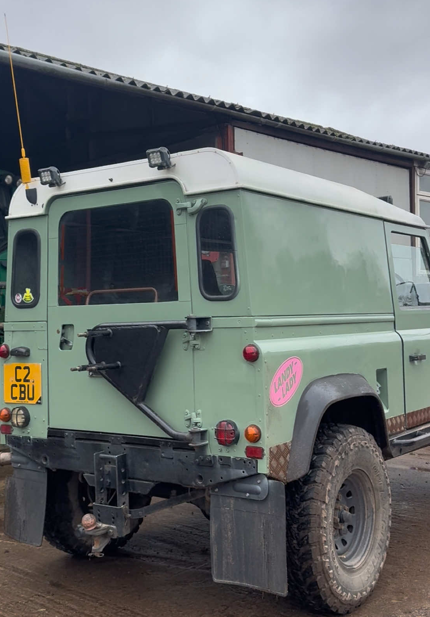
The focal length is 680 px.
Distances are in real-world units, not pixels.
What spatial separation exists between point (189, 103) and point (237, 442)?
5452 millimetres

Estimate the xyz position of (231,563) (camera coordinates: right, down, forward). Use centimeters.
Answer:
(8, 125, 331)

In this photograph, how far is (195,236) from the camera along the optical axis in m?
3.47

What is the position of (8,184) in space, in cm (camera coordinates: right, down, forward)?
(-309, -186, 1012)

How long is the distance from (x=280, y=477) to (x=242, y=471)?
187 millimetres

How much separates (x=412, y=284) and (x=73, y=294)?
2.49 meters

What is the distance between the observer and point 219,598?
12.8 feet

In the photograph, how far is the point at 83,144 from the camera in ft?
33.9

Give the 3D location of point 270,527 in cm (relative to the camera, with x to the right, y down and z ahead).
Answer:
(27, 104, 322)

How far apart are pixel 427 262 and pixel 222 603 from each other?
2.89 metres

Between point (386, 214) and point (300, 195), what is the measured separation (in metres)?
1.12

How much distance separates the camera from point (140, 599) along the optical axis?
12.8 feet

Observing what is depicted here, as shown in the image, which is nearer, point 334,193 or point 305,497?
point 305,497

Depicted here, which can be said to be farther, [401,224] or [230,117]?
[230,117]

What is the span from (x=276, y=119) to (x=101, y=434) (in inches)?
245

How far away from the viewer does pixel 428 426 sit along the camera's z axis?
472cm

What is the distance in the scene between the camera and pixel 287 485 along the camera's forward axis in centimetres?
354

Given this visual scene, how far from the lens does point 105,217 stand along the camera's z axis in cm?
383

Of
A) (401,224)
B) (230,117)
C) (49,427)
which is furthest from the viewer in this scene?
(230,117)

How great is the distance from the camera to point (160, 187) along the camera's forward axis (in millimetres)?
3594

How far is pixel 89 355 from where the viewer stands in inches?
145

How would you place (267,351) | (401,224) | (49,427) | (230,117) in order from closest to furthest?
1. (267,351)
2. (49,427)
3. (401,224)
4. (230,117)

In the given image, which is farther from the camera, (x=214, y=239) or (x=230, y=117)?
(x=230, y=117)
